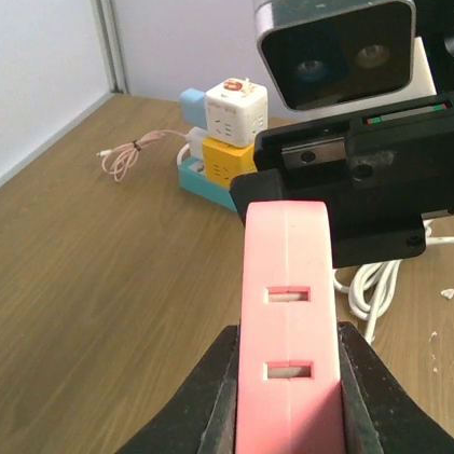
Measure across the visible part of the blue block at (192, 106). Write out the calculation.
True size: about 4.5 cm
Edge pixels: (191, 88), (194, 125)
Size in pixels = sqrt((194 - 191)^2 + (125 - 88)^2) = 37 px
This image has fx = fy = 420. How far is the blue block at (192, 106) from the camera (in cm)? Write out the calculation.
Depth = focal length * true size / size in pixels = 420 * 4.5 / 37 = 51.1 cm
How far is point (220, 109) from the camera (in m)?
0.474
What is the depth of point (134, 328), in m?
0.408
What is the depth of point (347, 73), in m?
0.127
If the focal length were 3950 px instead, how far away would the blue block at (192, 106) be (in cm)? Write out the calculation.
Depth = focal length * true size / size in pixels = 3950 * 4.5 / 37 = 480.4 cm
